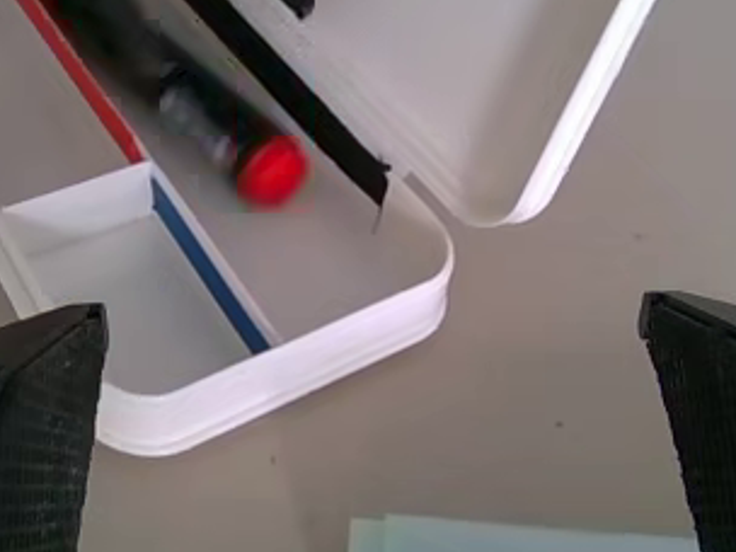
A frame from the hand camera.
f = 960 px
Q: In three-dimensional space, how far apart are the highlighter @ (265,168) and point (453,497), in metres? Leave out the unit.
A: 0.083
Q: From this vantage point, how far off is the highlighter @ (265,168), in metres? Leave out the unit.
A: 0.212
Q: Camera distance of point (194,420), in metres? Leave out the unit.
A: 0.173
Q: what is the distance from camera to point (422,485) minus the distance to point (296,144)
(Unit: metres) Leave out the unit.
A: -0.038
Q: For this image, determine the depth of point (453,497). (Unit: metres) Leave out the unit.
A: 0.179
